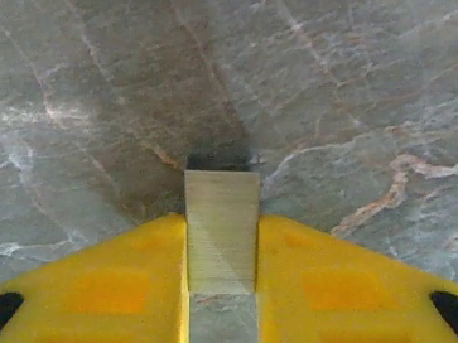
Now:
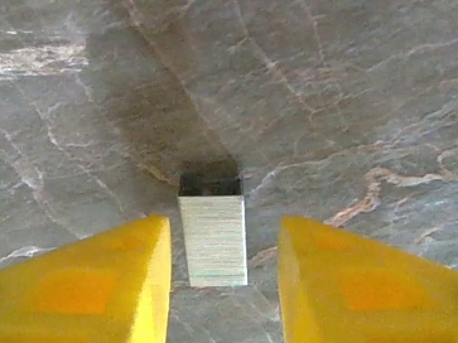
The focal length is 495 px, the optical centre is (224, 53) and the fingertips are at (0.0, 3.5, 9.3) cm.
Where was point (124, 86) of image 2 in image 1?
[134, 47]
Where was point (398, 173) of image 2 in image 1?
[426, 161]
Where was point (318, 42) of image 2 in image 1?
[348, 2]
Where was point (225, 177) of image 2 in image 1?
[237, 160]
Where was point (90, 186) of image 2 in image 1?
[85, 167]
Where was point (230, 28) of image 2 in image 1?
out of view
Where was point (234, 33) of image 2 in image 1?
out of view
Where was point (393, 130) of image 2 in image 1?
[423, 109]
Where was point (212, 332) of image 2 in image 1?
out of view
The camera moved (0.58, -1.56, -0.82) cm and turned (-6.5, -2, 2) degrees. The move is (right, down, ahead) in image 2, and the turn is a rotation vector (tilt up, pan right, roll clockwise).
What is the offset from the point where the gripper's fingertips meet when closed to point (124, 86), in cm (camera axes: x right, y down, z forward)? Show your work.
In image 1: (134, 47)
Lens distortion: small
With the camera's turn undone = (134, 47) rotated by (6.5, 2, -2) degrees = (150, -6)
Shift in y = -6 - 86 = -92 px
Pixels from centre = -6 - 53 = -59 px
Depth = (focal length × move down - pixels from centre × move ahead) / shift = (495 × (-1.56) - (-59) × (-0.82)) / (-92) = (-772.2 - 48.38) / (-92) = -820.58 / (-92) = 8.9 cm
Right of the camera = (x - centre x) × depth / focal length = (124 - 224) × 8.9 / 495 = -1.8 cm
Down from the camera = (y - centre y) × depth / focal length = (86 - 53) × 8.9 / 495 = 0.6 cm
From the fingertips = (right, down, depth) - fingertips = (-1.8, 0.6, 8.9) - (0.0, 3.5, 9.3) = (-1.8, -2.9, -0.4) cm
Between the fingers? no
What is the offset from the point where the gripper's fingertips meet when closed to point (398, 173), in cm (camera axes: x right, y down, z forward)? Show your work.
In image 1: (426, 161)
Lens distortion: small
With the camera's turn undone = (426, 161) rotated by (6.5, 2, -2) degrees = (445, 97)
Shift in y = 97 - 173 = -76 px
Pixels from centre = 97 - 53 = 44 px
Depth = (focal length × move down - pixels from centre × move ahead) / shift = (495 × (-1.56) - 44 × (-0.82)) / (-76) = (-772.2 - (-36.08)) / (-76) = -736.12 / (-76) = 9.7 cm
Right of the camera = (x - centre x) × depth / focal length = (398 - 224) × 9.7 / 495 = 3.4 cm
Down from the camera = (y - centre y) × depth / focal length = (173 - 53) × 9.7 / 495 = 2.4 cm
From the fingertips = (right, down, depth) - fingertips = (3.4, 2.4, 9.7) - (0.0, 3.5, 9.3) = (3.4, -1.1, 0.4) cm
Between the fingers? maybe
